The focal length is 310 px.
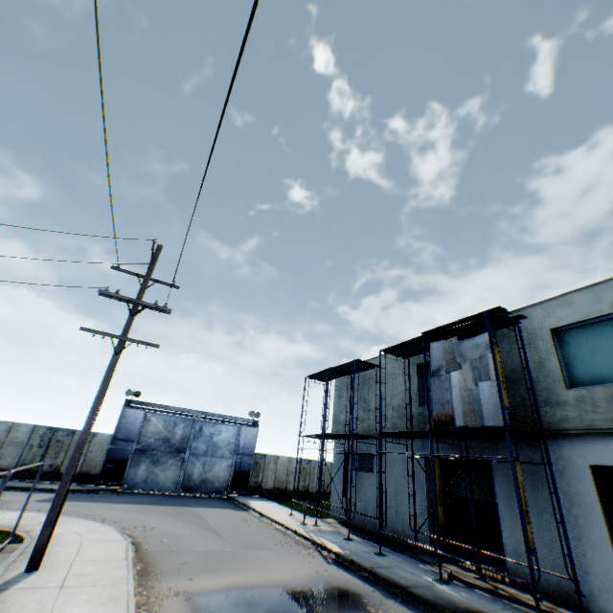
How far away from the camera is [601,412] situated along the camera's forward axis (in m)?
10.1

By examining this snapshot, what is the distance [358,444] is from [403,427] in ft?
14.4

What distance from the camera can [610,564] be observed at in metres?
9.00

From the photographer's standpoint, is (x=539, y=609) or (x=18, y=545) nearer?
(x=539, y=609)

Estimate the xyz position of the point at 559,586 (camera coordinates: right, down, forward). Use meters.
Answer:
(8.10, 8.96, 9.80)

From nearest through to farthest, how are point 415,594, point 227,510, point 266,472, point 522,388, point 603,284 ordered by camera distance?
point 415,594, point 603,284, point 522,388, point 227,510, point 266,472

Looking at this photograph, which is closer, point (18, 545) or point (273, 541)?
point (18, 545)

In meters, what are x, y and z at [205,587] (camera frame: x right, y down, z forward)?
(-2.70, 7.52, 8.20)

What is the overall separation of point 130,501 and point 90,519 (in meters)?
5.94

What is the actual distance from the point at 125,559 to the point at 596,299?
17.6 meters

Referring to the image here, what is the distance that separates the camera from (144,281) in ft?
36.6

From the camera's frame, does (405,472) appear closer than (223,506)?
Yes

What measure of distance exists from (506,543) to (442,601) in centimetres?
460

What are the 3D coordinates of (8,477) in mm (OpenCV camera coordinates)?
(-6685, 3831, 6867)

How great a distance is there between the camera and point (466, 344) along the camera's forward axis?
1212cm

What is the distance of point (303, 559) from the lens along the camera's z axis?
37.8 ft

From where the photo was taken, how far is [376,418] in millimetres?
19281

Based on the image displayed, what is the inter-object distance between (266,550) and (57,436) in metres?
19.2

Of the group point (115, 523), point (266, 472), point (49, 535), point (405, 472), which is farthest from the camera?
point (266, 472)

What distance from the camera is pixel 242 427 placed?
1115 inches

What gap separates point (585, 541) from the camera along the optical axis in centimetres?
960

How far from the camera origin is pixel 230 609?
7203 millimetres

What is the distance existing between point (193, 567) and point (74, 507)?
10.5 m
